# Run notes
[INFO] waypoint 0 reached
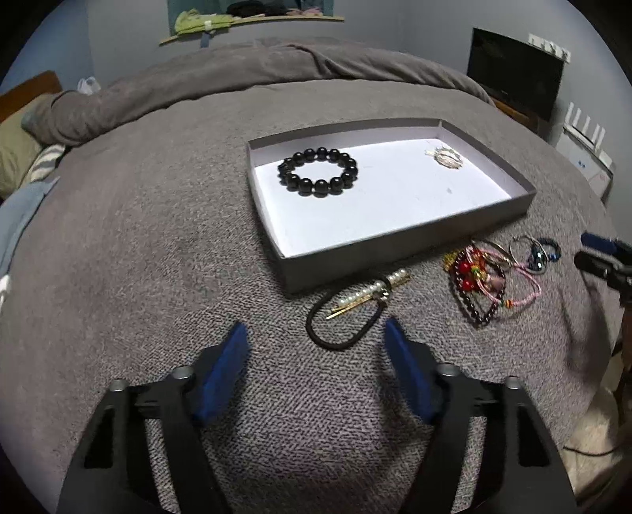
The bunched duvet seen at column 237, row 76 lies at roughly 52.3 cm from the camera.
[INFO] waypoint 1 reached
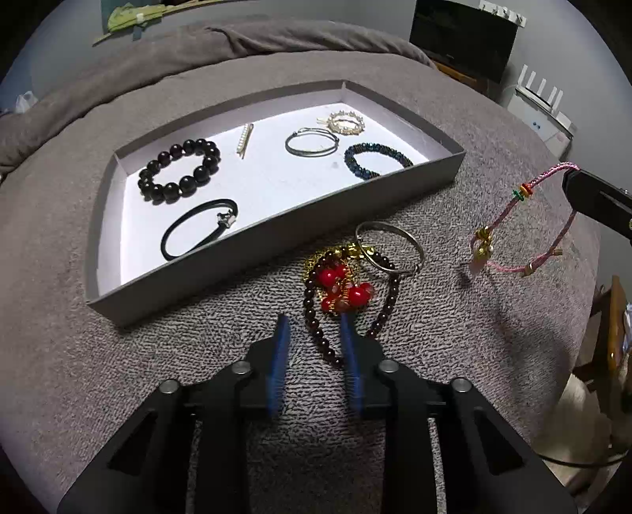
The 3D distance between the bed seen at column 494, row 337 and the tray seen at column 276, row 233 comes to 15.2 cm.
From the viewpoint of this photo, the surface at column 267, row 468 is 8.0 cm away.
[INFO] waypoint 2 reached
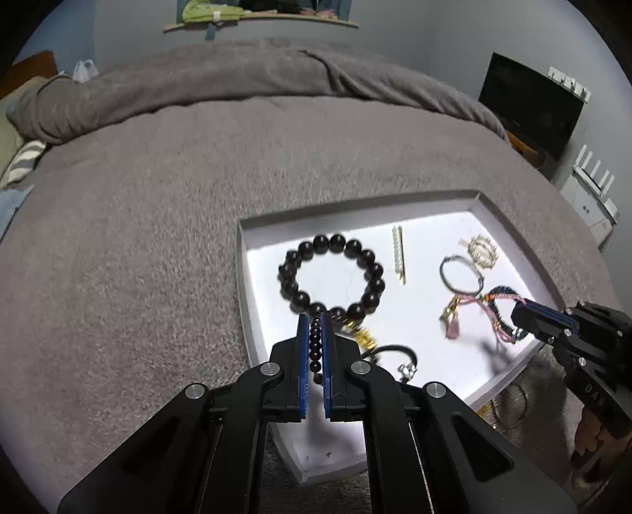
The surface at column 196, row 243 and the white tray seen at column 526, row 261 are 35.7 cm apart.
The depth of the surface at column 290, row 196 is 26.1 cm.
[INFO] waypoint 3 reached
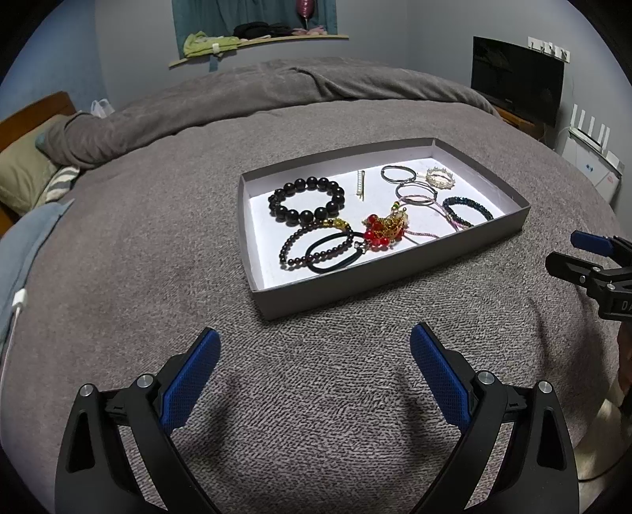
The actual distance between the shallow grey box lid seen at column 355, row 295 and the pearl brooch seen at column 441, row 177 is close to 21.2 cm.
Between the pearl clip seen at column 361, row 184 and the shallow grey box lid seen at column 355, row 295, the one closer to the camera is the shallow grey box lid.
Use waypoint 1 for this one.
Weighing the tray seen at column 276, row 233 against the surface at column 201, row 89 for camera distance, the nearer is the tray seen at column 276, row 233.
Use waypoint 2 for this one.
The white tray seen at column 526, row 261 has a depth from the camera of 20.6 cm.
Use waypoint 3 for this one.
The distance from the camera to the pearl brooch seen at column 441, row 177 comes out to 27.5 cm.
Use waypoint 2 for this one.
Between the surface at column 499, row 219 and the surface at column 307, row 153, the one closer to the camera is the surface at column 499, row 219.
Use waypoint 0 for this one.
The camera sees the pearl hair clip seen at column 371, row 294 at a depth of 15.8 cm.
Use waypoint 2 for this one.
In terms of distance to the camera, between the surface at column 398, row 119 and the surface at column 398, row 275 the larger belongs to the surface at column 398, row 119.
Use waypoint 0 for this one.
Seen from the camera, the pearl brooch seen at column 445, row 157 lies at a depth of 26.7 cm.
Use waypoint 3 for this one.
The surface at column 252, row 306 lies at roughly 18.2 cm from the camera.
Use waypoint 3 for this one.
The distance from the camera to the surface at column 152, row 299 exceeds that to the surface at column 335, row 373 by 5.6 cm.
